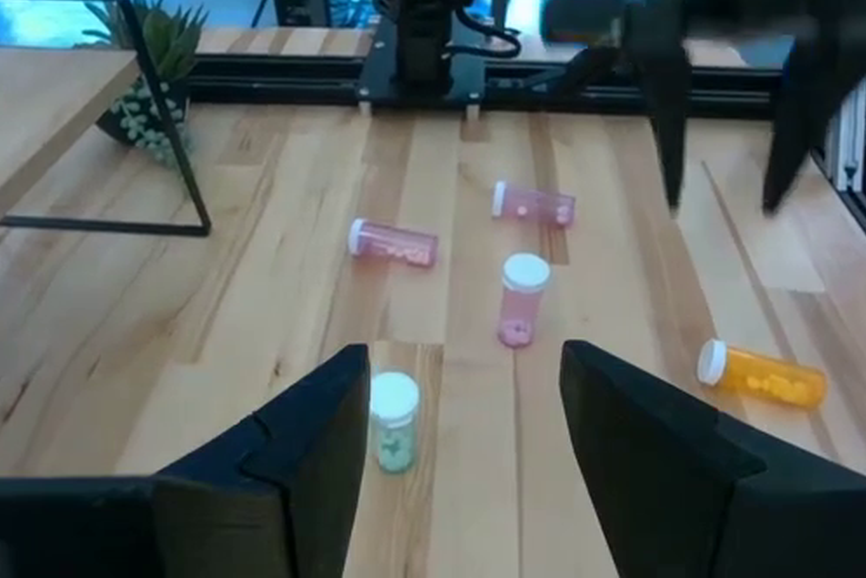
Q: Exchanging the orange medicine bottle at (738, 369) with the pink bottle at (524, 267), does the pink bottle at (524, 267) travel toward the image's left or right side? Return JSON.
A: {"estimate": "right"}
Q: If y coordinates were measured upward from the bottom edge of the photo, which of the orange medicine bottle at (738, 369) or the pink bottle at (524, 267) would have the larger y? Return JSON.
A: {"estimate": "the pink bottle"}
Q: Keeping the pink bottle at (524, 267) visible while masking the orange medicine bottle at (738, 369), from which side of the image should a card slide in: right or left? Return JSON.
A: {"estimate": "right"}
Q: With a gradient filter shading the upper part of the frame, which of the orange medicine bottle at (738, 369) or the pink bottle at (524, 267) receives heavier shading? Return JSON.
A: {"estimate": "the pink bottle"}
